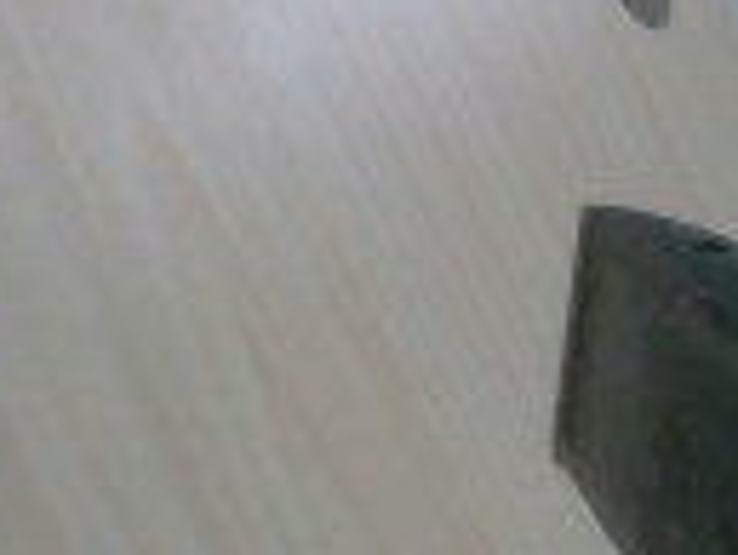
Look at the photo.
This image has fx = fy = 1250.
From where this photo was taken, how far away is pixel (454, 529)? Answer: Pixel (454, 529) sits about 299 mm away.
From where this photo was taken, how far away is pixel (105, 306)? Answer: Pixel (105, 306) sits about 230 mm away.
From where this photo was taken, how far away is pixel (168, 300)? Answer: Pixel (168, 300) sits about 244 mm away.
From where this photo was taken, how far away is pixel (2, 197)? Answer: Pixel (2, 197) sits about 217 mm away.
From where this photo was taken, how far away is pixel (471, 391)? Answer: Pixel (471, 391) sits about 318 mm away.
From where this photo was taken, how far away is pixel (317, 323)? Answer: Pixel (317, 323) sits about 278 mm away.
